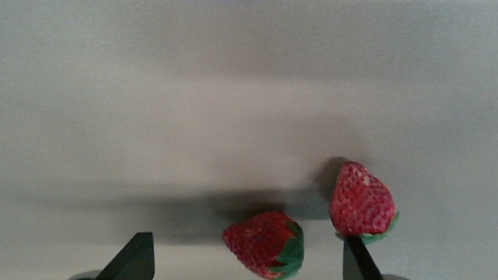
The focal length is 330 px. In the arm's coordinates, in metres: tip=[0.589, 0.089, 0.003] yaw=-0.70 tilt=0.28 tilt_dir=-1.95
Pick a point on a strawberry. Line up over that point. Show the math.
Strawberry: at (266, 241)
Spot straight below the gripper: (251, 241)
Gap right in the picture: about 0.006 m
Gap up in the picture: about 0.012 m
Picture right, in the arm's axes = (cos(yaw), sin(yaw)) = (cos(-0.70), sin(-0.70)) = (0.765, -0.644)
Picture up, in the arm's axes = (-sin(yaw), cos(yaw)) = (0.644, 0.765)
Move = gap right * picture right + gap up * picture up = 0.006 * (0.765, -0.644) + 0.012 * (0.644, 0.765) = (0.012, 0.005) m
New position = tip + move = (0.589, 0.089) + (0.012, 0.005) = (0.601, 0.094) m
Distance to move = sqrt(0.012^2 + 0.005^2) = 0.013 m
Lined up already (within 0.02 m)? 0.013 < 0.02, so yes
